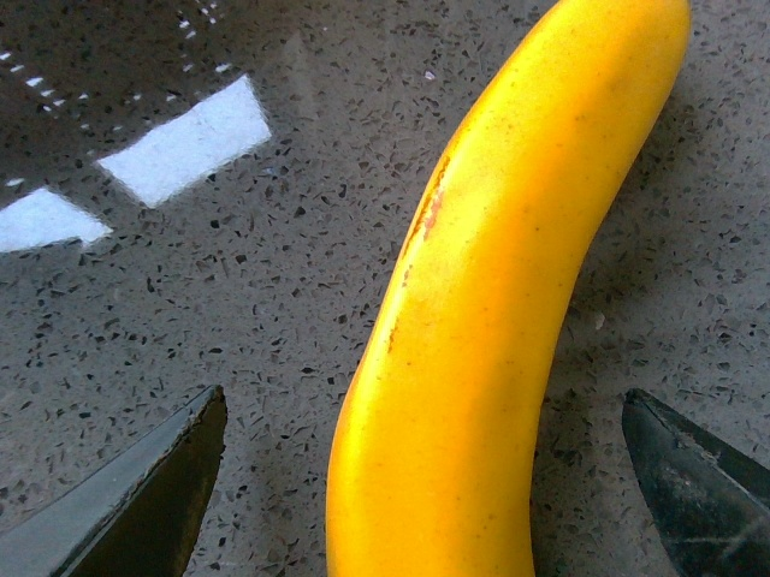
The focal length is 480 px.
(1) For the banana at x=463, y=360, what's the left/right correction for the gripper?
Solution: 0.4 cm right
